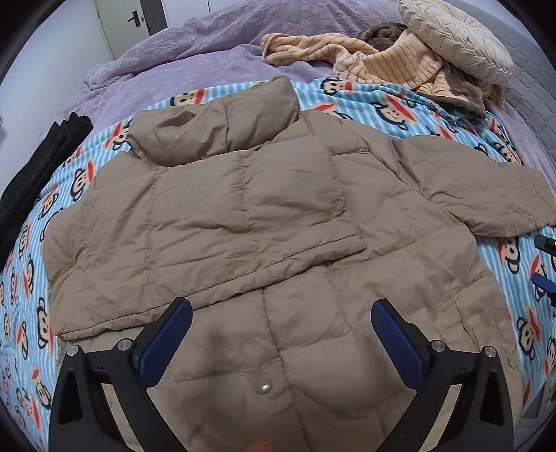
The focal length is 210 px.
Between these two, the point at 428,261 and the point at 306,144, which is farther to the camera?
the point at 306,144

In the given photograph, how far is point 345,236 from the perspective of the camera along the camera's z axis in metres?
0.19

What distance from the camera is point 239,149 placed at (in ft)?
0.76

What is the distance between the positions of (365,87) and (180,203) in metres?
0.37

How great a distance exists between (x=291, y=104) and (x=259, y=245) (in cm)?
18.8

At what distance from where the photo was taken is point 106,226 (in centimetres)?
17.2

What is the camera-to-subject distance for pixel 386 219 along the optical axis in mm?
190

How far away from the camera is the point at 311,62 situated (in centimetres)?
39.7

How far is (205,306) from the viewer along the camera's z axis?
155mm

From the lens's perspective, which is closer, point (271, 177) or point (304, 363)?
point (304, 363)

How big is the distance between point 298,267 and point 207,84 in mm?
422

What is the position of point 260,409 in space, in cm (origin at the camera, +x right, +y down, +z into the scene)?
(-1.3, 11.8, 11.3)

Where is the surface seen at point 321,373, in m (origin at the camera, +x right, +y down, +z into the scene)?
(0.029, 0.096, 0.128)

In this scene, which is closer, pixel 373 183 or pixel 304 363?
pixel 304 363

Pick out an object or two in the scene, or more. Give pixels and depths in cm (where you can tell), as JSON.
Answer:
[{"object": "tan quilted puffer jacket", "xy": [242, 215], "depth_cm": 18.1}, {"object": "cream cushion", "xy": [452, 39]}, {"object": "purple bedspread", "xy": [209, 59], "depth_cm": 41.0}, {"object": "blue striped monkey-print blanket", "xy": [400, 111], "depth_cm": 28.4}, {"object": "black garment", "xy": [37, 166]}]

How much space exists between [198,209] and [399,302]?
0.620 ft

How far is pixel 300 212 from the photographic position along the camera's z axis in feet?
0.62

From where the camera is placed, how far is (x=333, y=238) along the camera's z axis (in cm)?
18.6
